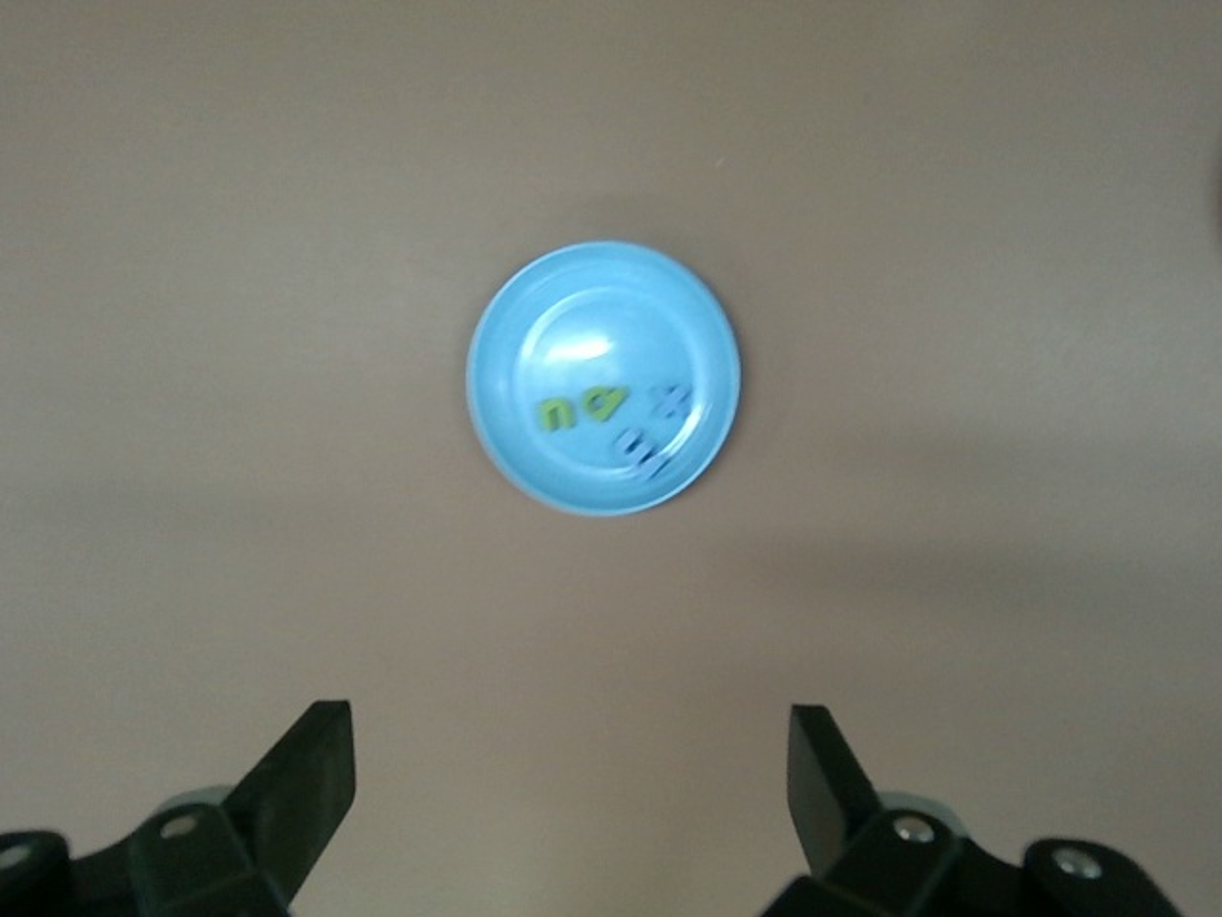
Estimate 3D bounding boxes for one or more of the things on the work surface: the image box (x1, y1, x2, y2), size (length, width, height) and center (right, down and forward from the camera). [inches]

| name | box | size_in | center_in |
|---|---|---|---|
| blue plate | [468, 241, 741, 516] | [7.7, 7.7, 0.8] | [-0.2, -2.3, 21.9] |

